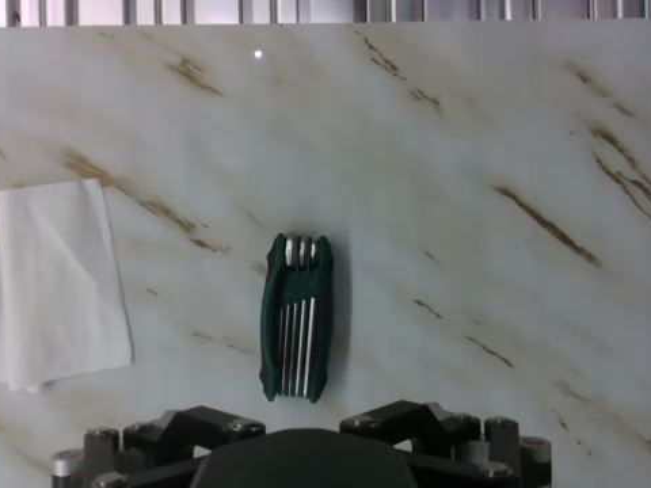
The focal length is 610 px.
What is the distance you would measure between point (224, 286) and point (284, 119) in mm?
123

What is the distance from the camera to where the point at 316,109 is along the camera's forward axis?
0.426 metres

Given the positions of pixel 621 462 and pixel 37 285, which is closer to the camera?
pixel 37 285

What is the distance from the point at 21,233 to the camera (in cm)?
40.8

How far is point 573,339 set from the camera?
434mm

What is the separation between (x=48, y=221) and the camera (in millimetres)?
410

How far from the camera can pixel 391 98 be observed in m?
0.428

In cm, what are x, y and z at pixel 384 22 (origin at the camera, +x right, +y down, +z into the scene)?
(4.1, -15.5, 42.9)

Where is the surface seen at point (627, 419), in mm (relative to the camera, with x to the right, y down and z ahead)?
(211, 123, 436)

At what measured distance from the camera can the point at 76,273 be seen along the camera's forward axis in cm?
41.4

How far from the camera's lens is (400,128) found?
1.405ft

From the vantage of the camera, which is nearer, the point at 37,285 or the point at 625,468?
the point at 37,285

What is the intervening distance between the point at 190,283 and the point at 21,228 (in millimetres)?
118

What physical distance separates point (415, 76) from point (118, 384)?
11.67 inches

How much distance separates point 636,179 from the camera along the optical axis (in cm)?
43.5

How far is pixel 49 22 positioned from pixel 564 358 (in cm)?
42.7

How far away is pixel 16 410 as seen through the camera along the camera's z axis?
0.419 m

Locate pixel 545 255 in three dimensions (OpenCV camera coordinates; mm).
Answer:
(154, 8, 433)

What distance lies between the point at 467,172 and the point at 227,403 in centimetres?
23.2

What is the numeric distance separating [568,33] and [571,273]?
168mm

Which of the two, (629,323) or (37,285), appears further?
(629,323)
